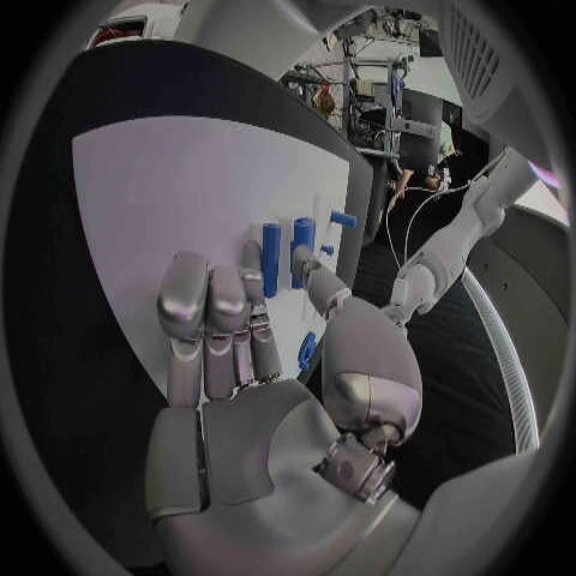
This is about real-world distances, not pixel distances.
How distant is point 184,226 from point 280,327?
6.53 inches

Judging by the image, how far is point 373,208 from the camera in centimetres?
124.1

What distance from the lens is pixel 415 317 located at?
129.9cm

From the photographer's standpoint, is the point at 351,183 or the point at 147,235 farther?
the point at 351,183

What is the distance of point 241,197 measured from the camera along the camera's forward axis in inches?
4.51

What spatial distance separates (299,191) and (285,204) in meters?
0.029

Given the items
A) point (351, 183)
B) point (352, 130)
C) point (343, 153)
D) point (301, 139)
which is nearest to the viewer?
point (301, 139)

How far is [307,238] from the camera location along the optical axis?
152 mm

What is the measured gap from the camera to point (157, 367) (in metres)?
0.091

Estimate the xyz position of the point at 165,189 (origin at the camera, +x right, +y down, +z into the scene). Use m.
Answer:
(-0.067, -0.044, 0.070)

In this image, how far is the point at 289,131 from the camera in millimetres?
133

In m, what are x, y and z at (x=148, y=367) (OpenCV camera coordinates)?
(-0.096, 0.046, 0.085)

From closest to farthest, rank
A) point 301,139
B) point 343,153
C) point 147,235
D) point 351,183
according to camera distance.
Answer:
1. point 147,235
2. point 301,139
3. point 343,153
4. point 351,183

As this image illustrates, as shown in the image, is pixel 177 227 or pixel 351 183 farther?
pixel 351 183

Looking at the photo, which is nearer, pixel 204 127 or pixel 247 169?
pixel 204 127

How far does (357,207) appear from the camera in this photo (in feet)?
1.403

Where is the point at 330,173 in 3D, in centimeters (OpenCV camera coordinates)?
(7.4, -14.3, 22.4)

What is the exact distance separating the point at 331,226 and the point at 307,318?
5.79 inches

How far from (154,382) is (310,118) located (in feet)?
0.853

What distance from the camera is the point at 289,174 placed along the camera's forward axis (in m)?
0.150

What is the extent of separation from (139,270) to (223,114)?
0.096 meters

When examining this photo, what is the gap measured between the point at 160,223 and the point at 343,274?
0.503 meters

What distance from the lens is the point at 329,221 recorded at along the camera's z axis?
26.2cm
